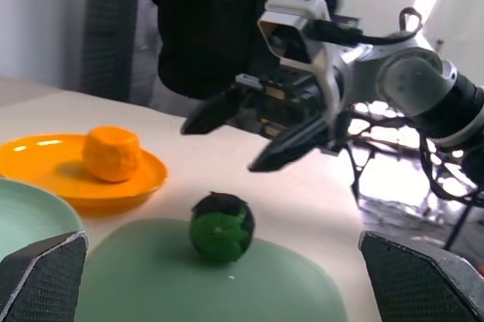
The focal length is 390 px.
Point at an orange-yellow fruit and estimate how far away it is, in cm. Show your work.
Position in the image: (114, 152)
Endpoints: (82, 150), (140, 158)
Apparent span = √((140 - 82)² + (158 - 150)²) = 59 px
Actual span ≈ 6.6 cm
Distance from the camera = focal length × actual span / apparent span = 390 × 6.6 / 59 = 43.6 cm
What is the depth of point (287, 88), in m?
0.31
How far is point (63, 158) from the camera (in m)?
0.49
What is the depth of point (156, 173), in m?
0.48
